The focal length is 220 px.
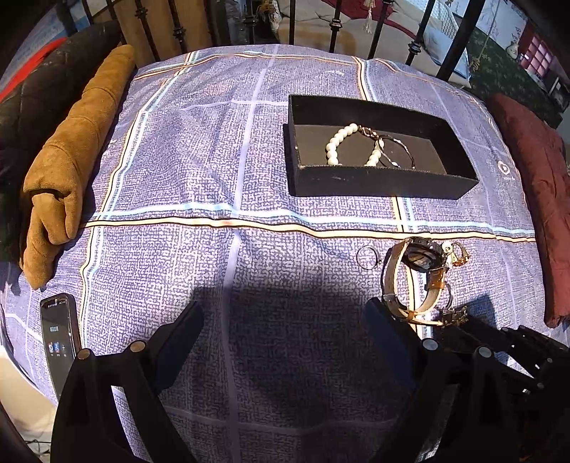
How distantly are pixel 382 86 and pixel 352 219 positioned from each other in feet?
0.822

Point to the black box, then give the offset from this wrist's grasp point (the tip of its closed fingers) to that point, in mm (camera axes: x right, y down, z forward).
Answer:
(373, 179), offset (72, -84, 32)

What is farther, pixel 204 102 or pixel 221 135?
pixel 204 102

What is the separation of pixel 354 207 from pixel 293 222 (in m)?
0.058

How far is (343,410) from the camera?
4.55 inches

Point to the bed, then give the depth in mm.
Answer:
[213, 178], 181 mm

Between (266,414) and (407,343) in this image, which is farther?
(266,414)

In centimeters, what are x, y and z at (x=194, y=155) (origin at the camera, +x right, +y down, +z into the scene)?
(-8.9, -8.3, 19.0)

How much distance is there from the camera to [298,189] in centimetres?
17.3

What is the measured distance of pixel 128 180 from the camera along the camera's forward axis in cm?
18.4

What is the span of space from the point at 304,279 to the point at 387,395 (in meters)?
0.114

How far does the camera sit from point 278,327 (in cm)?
14.1

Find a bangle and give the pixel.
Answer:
[395, 151]

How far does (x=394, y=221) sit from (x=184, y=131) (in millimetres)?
235

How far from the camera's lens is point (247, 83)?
0.236 metres

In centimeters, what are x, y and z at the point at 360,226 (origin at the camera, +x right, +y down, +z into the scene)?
(6.3, -1.1, 17.5)

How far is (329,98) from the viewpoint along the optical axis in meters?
0.178

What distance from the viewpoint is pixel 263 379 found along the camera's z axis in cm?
12.5

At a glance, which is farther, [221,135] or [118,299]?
[221,135]

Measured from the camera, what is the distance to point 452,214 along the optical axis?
0.606ft
